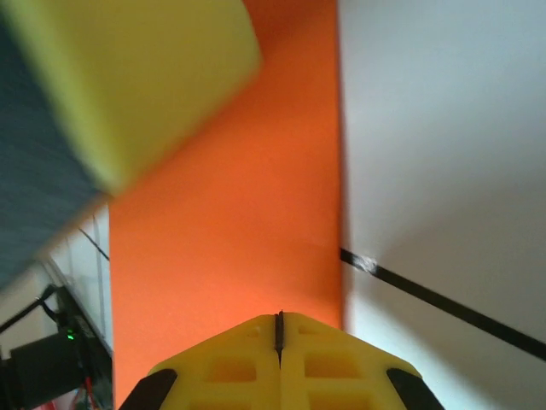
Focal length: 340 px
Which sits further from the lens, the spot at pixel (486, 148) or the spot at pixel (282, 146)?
The spot at pixel (282, 146)
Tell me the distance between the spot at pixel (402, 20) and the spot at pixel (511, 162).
4.3 cm
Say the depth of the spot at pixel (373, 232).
9.9 cm
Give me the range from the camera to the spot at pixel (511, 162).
7.2 cm
